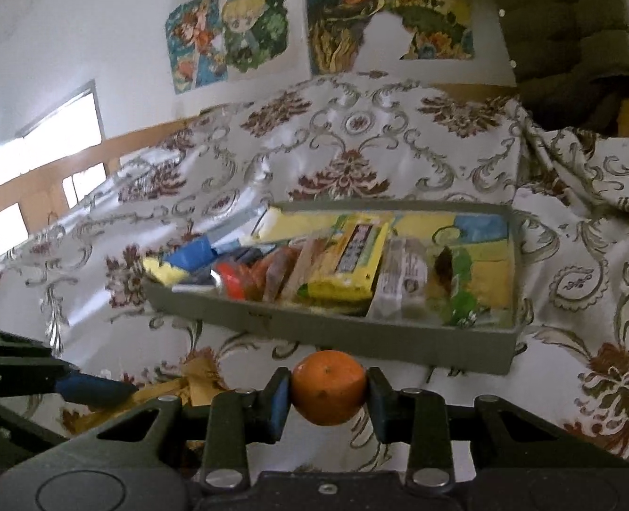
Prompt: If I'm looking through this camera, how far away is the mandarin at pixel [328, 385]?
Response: It's about 123 mm away.

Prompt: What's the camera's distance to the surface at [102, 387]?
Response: Estimated at 166 mm.

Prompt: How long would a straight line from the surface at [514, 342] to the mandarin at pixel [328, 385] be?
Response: 126 mm

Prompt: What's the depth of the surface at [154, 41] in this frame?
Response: Estimated at 1126 mm.

